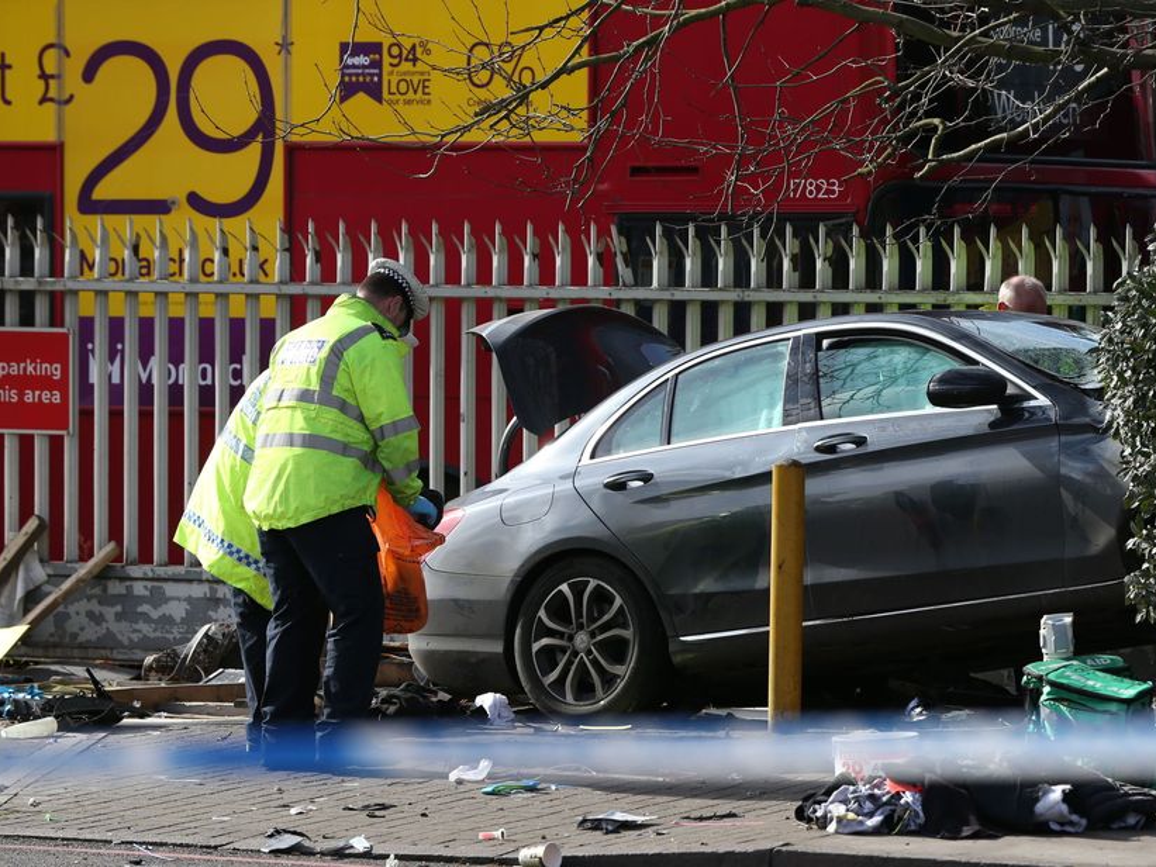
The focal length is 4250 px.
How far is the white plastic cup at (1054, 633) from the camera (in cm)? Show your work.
Edge pixels: (1056, 613), (1056, 659)
True size ≈ 15.3 cm
Apparent size = 659 − 613 = 46 px
Distance from the camera = focal length × true size ÷ apparent size = 4250 × 15.3 ÷ 46 = 1413.6 cm
